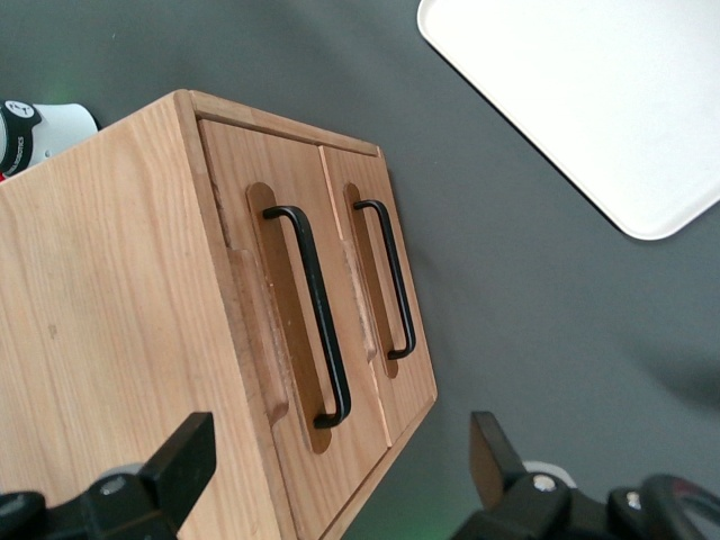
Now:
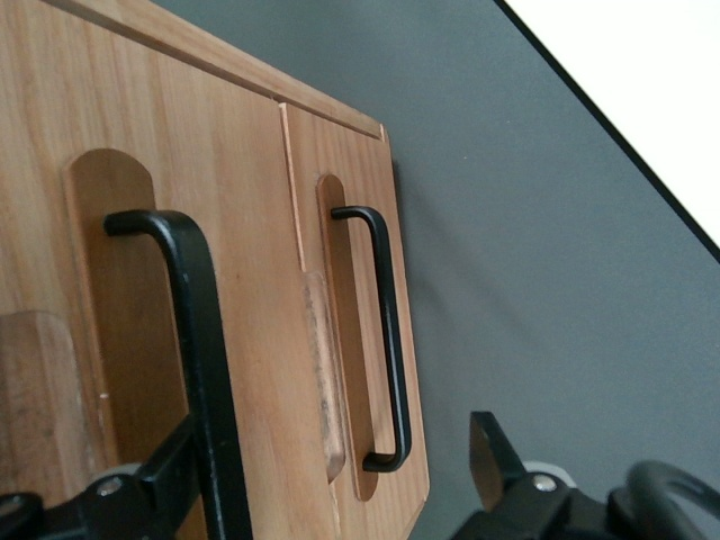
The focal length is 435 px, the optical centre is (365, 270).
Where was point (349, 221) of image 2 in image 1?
[364, 209]
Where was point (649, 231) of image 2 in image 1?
[557, 196]
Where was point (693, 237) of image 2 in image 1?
[583, 197]
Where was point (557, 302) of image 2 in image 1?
[506, 250]
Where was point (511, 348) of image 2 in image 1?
[481, 286]
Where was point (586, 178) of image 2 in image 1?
[514, 166]
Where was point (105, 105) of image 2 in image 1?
[253, 163]
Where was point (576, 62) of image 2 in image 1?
[498, 93]
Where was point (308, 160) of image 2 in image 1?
[336, 176]
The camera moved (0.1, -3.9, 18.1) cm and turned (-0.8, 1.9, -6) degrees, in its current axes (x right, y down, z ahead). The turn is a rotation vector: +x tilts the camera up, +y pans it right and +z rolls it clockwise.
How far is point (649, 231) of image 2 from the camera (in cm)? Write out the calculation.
In image 1: (557, 196)
Lens distortion: small
With the camera's turn undone = (557, 196) rotated by (0.8, -1.9, 6) degrees = (547, 210)
Shift in x = 547 - 649 = -102 px
Pixels from centre = 547 - 365 = 182 px
Depth = (focal length × move right - pixels from centre × move ahead) / shift = (435 × 0.1 - 182 × 18.1) / (-102) = (43.5 - 3294.2) / (-102) = -3250.7 / (-102) = 31.9 cm
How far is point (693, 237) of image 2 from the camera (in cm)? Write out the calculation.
In image 1: (583, 197)
Lens distortion: small
With the camera's turn undone = (583, 197) rotated by (0.8, -1.9, 6) degrees = (572, 214)
Shift in x = 572 - 693 = -121 px
Pixels from centre = 572 - 365 = 207 px
Depth = (focal length × move right - pixels from centre × move ahead) / shift = (435 × 0.1 - 207 × 18.1) / (-121) = (43.5 - 3746.7) / (-121) = -3703.2 / (-121) = 30.6 cm
